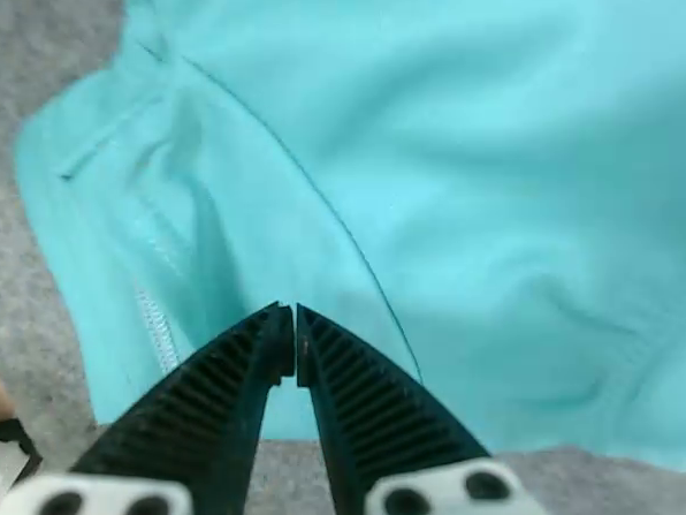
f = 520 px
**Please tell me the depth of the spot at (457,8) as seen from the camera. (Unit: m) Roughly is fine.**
Close to 0.12 metres.

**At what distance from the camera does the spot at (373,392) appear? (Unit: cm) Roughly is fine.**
The depth is 10 centimetres.

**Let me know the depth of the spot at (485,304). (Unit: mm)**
I'd say 149 millimetres.

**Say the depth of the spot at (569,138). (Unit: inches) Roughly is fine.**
About 5 inches from the camera.

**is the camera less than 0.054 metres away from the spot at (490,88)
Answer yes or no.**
No.

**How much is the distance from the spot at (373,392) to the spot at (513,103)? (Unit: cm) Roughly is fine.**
Around 8 centimetres, point to point.

